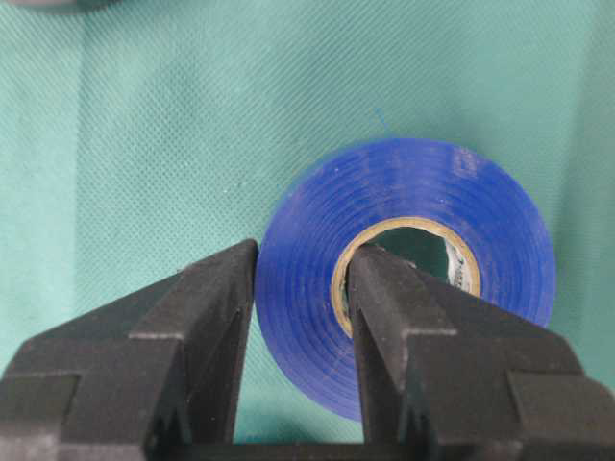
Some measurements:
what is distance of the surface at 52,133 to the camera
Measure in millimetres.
Depth: 165mm.
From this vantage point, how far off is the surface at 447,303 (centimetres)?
Roughly 10.4cm.
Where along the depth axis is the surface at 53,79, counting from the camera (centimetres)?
16.2cm, roughly.
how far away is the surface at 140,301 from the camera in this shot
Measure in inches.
4.2in.
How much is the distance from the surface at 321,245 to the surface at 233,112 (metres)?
Approximately 0.046m.
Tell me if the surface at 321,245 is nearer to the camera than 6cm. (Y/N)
N
